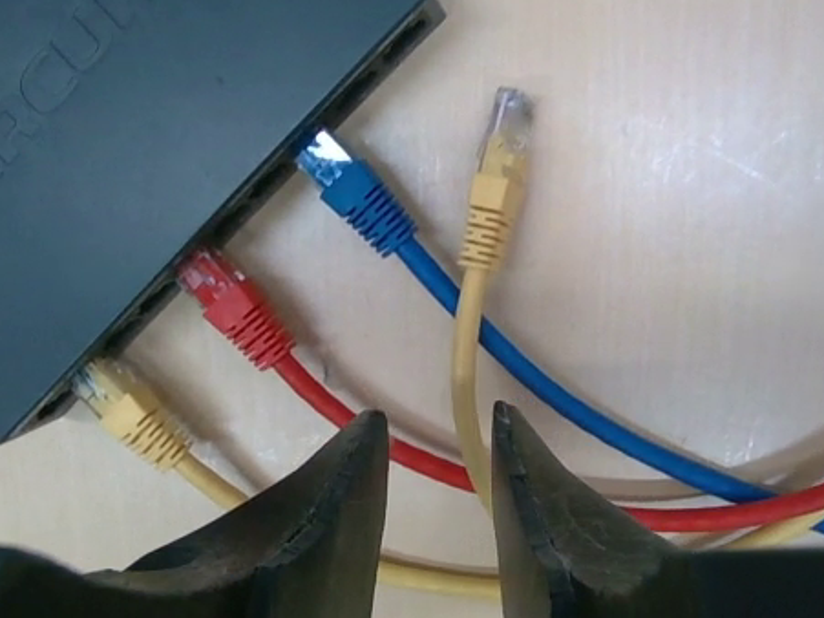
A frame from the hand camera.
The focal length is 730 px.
The axial distance from the jaws to the red plug at x=238, y=311 is 41 millimetres.
The off-center distance of the red plug at x=238, y=311 from the gripper centerline is 52 millimetres to the left.
